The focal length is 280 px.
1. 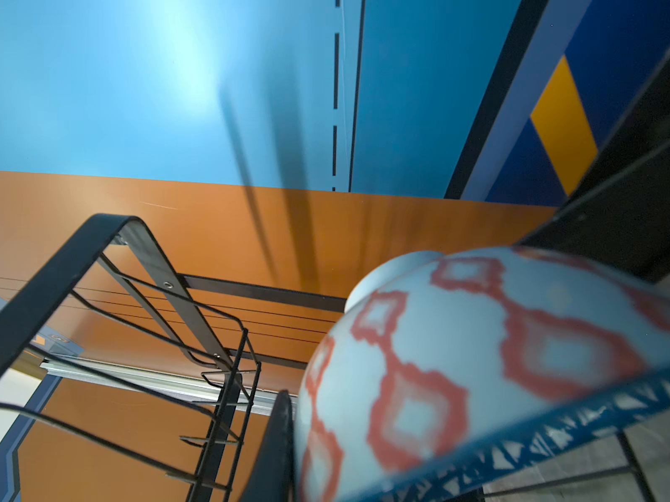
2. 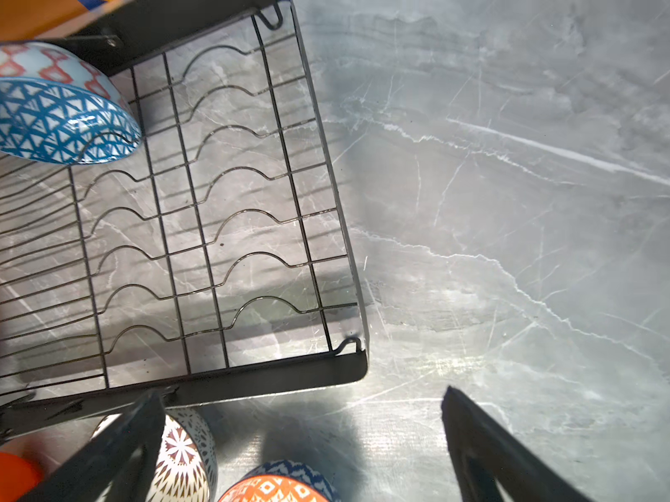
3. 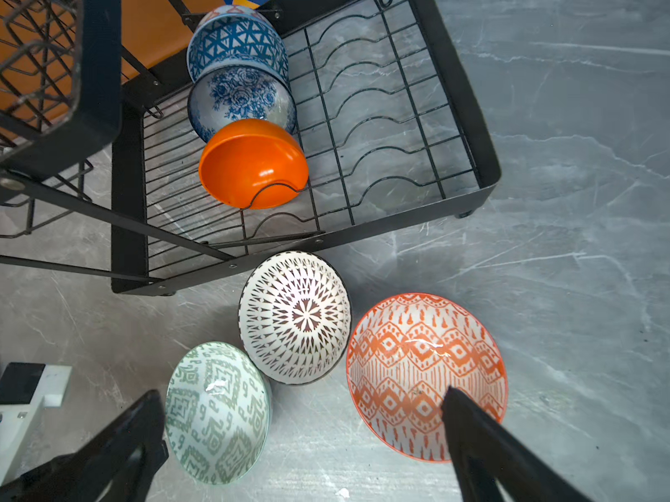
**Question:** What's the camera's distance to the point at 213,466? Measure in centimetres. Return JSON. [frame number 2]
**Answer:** {"estimate_cm": 21.2}

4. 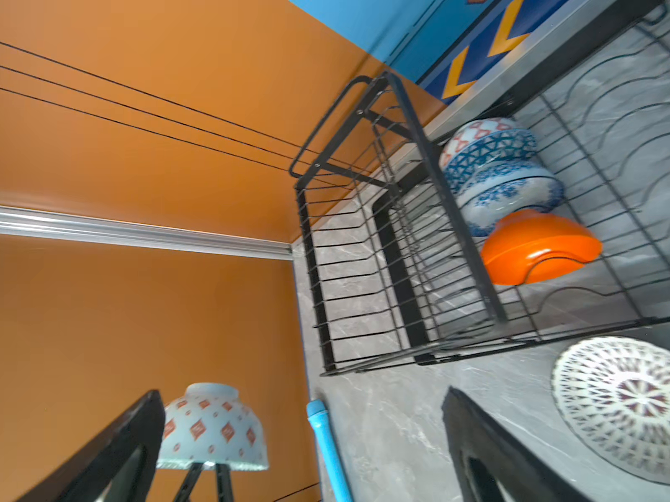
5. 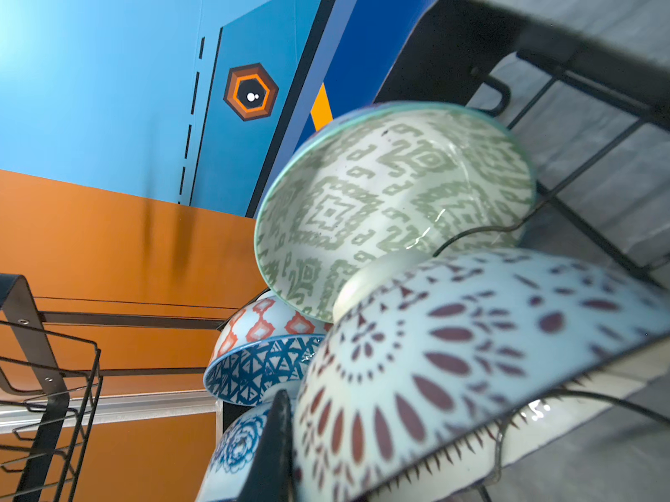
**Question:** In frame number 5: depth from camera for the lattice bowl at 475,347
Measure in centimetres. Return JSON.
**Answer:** {"estimate_cm": 5.2}

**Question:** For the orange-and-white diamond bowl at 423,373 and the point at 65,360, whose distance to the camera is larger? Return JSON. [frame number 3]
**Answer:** {"estimate": "point at 65,360"}

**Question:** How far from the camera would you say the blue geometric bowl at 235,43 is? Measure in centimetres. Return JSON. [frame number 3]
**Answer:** {"estimate_cm": 27.2}

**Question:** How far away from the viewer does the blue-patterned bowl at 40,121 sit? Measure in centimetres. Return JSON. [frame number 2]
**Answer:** {"estimate_cm": 21.6}

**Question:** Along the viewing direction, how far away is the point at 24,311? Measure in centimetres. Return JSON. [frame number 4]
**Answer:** {"estimate_cm": 51.1}

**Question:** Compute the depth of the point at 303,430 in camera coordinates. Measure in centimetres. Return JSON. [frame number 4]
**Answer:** {"estimate_cm": 78.8}

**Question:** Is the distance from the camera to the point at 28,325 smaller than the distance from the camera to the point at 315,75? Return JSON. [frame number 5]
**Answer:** {"estimate": true}

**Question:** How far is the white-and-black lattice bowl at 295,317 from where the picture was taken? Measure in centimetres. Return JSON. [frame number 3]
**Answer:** {"estimate_cm": 30.7}

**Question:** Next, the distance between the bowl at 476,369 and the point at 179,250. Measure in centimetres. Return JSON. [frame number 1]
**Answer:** {"estimate_cm": 29.6}

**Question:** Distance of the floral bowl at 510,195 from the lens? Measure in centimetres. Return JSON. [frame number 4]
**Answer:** {"estimate_cm": 35.7}

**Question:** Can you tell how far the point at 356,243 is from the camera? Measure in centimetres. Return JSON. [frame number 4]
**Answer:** {"estimate_cm": 68.6}

